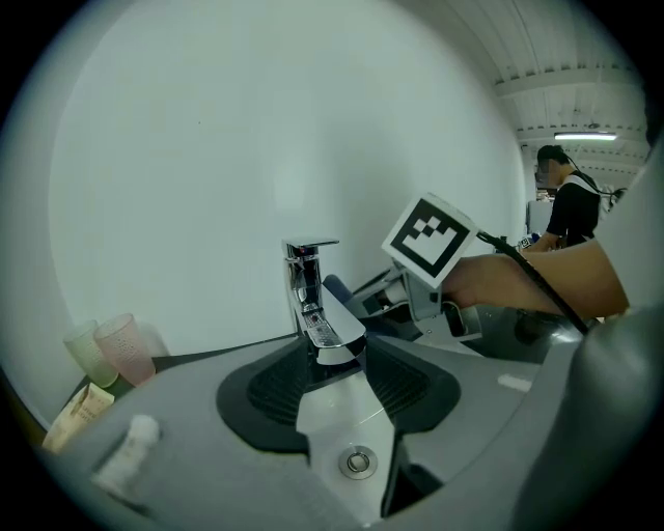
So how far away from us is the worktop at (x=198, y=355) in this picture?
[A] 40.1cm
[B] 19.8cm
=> [B] 19.8cm
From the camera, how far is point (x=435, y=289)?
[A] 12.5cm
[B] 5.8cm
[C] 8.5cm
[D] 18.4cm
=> [A] 12.5cm
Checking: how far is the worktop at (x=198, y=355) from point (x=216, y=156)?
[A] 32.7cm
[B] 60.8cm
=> [A] 32.7cm
